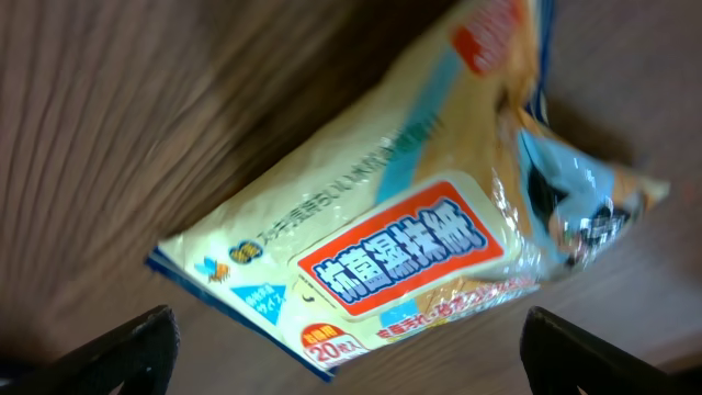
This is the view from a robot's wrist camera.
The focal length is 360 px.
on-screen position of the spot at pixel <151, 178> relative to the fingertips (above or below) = above
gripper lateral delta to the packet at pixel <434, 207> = right 0.032 metres
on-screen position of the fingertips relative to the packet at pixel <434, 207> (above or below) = below
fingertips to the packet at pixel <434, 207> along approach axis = 0.047 metres
